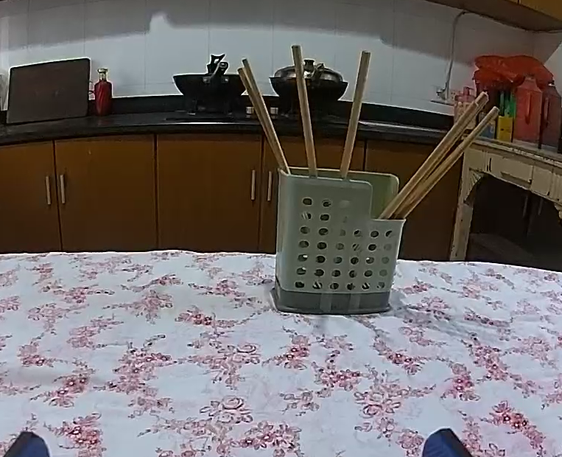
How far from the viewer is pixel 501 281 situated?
2.050ft

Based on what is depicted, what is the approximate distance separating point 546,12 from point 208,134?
1.76m

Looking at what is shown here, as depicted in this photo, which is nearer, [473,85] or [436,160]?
[436,160]

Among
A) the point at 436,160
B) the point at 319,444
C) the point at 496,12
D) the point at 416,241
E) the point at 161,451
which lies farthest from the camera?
the point at 496,12

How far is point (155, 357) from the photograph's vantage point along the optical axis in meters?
0.36

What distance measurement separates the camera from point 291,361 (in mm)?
378

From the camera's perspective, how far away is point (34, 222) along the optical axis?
5.112ft

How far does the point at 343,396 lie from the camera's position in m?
0.34

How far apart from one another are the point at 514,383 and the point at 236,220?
137.4 cm

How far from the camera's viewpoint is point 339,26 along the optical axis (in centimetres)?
205.8

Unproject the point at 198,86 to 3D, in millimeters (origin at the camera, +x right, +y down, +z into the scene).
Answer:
(-308, -563, 1697)

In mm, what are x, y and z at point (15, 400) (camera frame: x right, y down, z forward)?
(-203, 125, 284)

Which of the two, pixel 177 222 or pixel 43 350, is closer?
pixel 43 350

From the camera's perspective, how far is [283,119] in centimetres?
168.5

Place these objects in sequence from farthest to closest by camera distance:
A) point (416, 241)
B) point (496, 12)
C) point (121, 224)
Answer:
point (496, 12) → point (416, 241) → point (121, 224)

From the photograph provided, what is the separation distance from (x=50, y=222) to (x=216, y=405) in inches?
59.62

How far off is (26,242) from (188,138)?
74.9cm

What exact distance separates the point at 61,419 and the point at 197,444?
0.10m

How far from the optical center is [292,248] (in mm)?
456

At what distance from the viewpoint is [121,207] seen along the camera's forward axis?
5.239ft

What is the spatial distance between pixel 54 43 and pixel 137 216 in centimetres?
108.9

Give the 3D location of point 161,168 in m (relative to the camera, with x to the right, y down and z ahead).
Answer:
(-0.421, -0.224, 1.582)

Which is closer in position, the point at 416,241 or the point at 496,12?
the point at 416,241
